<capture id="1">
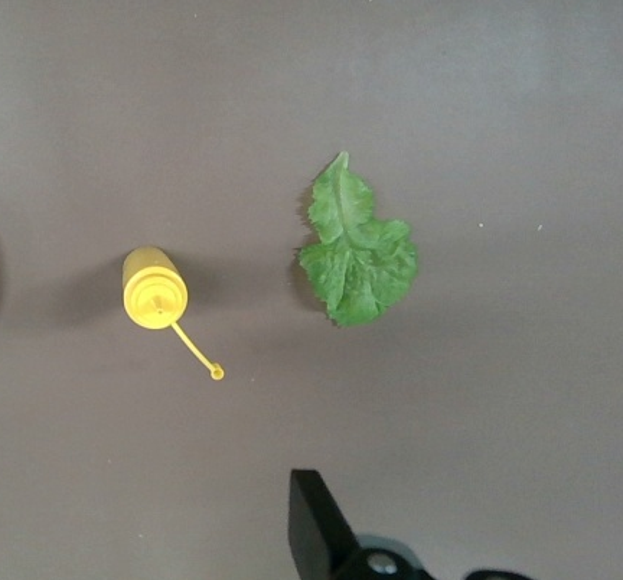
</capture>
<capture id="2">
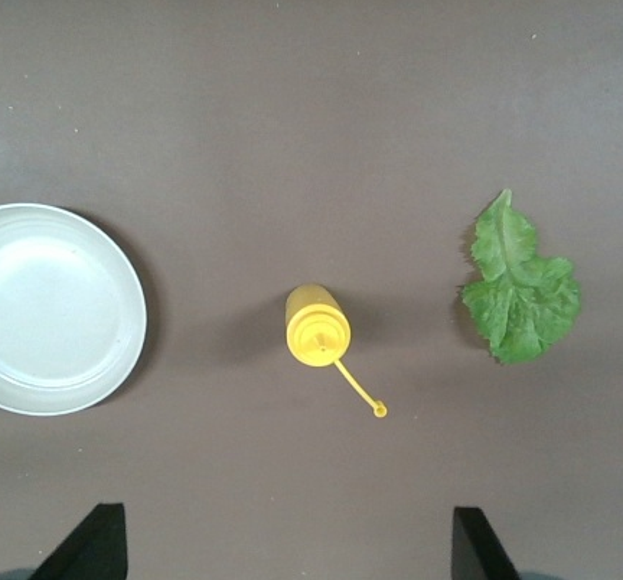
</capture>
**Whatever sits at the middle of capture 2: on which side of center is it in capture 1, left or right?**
Left.

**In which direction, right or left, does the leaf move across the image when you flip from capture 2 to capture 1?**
Left.

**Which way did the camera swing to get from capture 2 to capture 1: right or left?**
Right.

